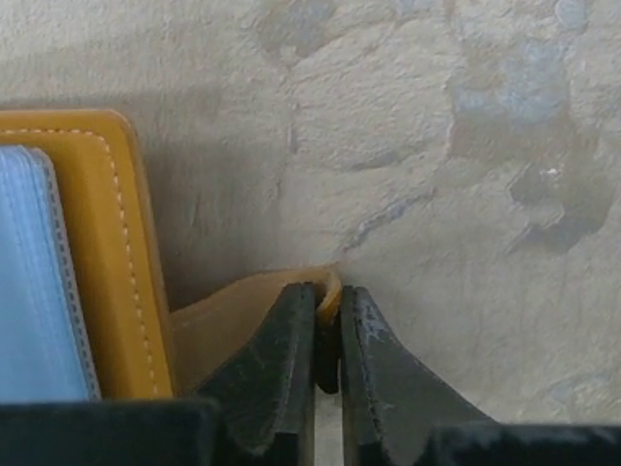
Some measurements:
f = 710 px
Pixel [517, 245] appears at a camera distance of 6.0 in.
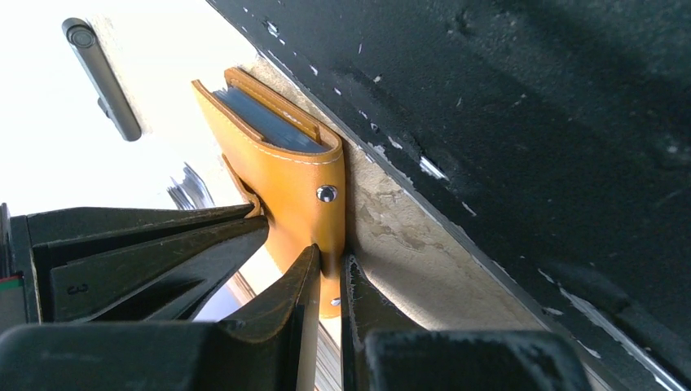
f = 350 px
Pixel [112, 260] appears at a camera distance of 4.7 in.
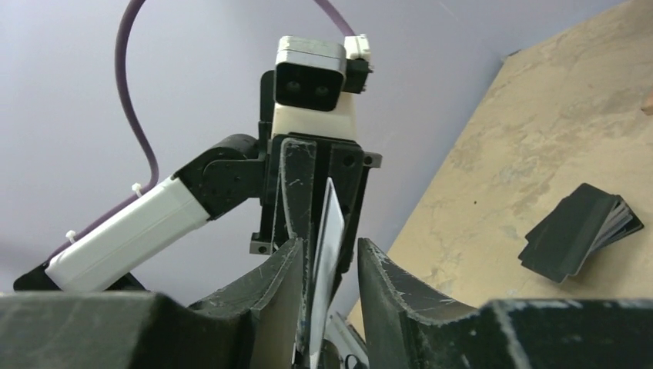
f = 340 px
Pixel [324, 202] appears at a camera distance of 8.2 in.
